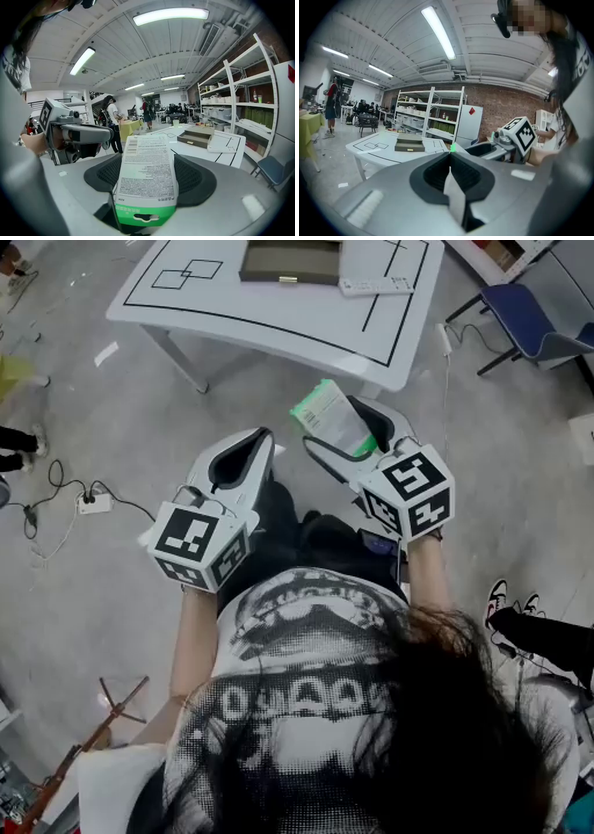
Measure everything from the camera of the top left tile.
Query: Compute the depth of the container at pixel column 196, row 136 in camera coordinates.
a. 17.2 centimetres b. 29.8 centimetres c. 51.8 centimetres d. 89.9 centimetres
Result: c.
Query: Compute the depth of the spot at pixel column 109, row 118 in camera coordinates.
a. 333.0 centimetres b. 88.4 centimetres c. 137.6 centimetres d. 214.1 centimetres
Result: c.
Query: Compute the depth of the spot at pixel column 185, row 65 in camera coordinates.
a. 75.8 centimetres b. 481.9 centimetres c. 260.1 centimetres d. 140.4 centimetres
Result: c.
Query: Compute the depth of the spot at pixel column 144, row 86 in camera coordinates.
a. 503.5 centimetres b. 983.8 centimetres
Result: a.
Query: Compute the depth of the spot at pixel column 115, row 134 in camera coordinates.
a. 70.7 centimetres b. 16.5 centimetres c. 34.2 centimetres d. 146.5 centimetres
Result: d.
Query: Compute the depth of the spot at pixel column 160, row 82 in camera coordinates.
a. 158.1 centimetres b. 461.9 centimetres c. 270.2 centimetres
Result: b.
